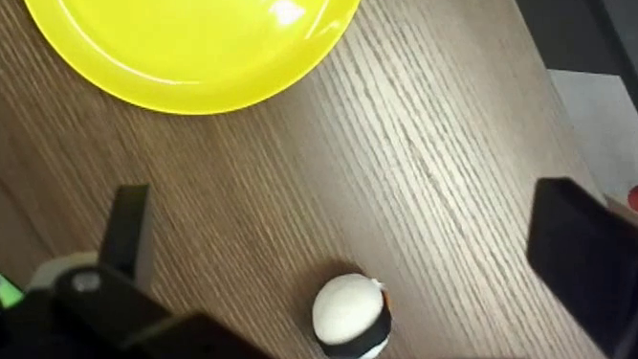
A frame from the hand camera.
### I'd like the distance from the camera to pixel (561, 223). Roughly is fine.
Close to 16 cm.

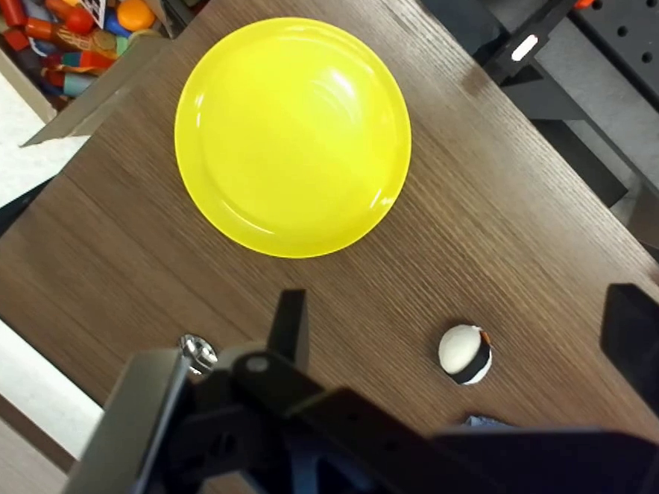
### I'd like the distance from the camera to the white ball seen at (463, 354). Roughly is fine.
Close to 45 cm.

